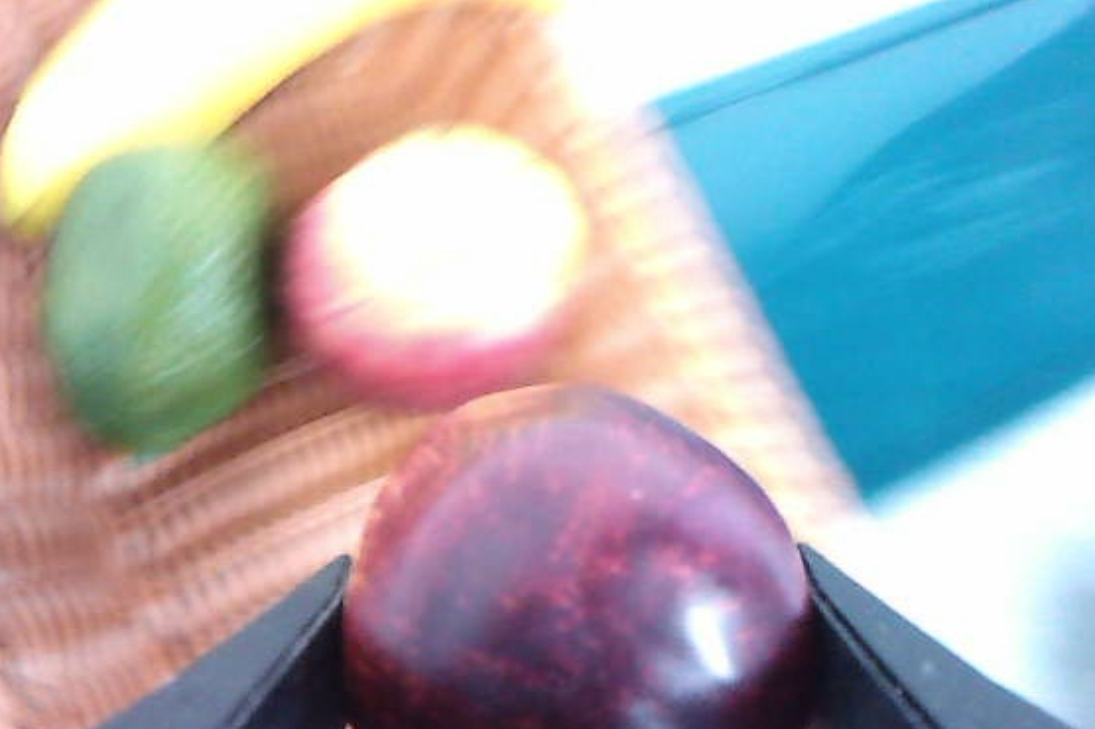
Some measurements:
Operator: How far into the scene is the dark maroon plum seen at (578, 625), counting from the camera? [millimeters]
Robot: Around 95 millimeters
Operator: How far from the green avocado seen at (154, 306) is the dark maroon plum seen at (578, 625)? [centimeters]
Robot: Around 17.4 centimeters
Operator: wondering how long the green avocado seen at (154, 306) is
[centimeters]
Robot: Around 8.1 centimeters
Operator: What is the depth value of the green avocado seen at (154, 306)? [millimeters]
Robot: Around 226 millimeters
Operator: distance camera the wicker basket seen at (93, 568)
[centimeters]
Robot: Around 24.8 centimeters
